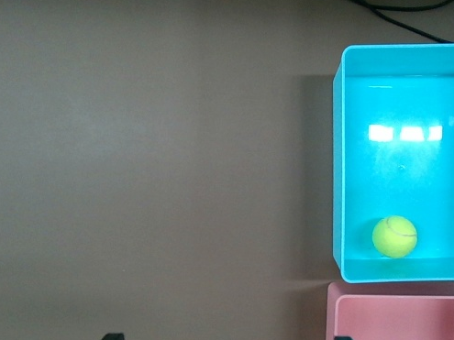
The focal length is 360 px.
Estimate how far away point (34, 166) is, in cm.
58.4
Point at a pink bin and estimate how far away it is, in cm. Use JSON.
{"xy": [429, 336], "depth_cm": 60.5}
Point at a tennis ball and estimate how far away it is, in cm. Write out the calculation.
Location: (394, 232)
Edge pixels: (372, 236), (416, 236)
Size in pixels = 416 - 372 = 44 px
True size: about 6.3 cm
Depth = focal length * true size / size in pixels = 360 * 6.3 / 44 = 51.5 cm
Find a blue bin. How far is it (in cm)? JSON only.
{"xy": [427, 113], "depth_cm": 57.3}
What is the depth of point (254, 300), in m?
0.601
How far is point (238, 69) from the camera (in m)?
0.569
